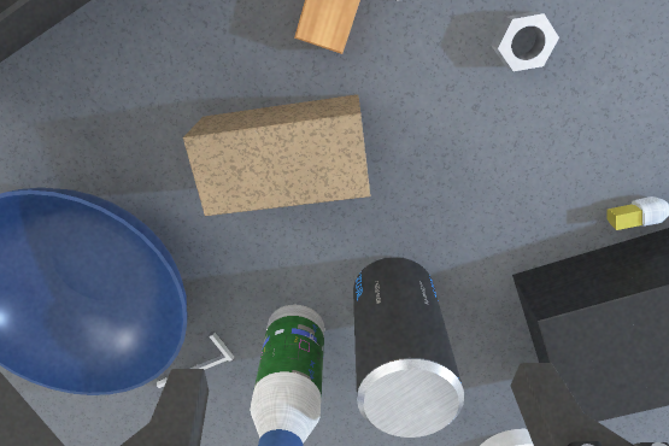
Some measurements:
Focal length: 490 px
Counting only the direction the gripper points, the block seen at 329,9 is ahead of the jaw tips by 9.4 inches.
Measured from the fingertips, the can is 7.3 inches away.
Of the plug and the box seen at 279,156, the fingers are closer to the box.
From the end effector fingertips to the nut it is 10.7 inches.
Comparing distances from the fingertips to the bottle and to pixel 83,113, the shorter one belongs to the bottle.
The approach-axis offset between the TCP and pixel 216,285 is 8.8 inches.
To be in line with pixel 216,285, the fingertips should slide 3.5 inches to the left.
